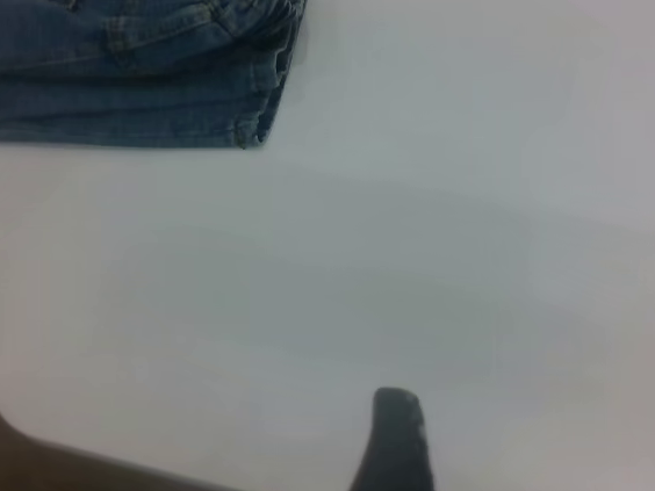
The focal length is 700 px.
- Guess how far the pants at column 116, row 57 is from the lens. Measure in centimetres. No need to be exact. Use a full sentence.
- The distance from the camera to the pants at column 116, row 57 is 49 cm.
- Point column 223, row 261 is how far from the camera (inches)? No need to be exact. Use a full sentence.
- Along the camera's viewing axis, point column 223, row 261 is 18 in out.
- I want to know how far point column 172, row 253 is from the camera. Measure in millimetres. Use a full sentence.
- In camera coordinates, point column 172, row 253 has a depth of 450 mm.
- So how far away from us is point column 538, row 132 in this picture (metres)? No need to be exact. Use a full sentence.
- The z-distance from the camera to point column 538, row 132 is 0.50 m.
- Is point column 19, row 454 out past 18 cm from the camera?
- yes
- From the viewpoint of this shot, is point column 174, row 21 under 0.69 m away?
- yes
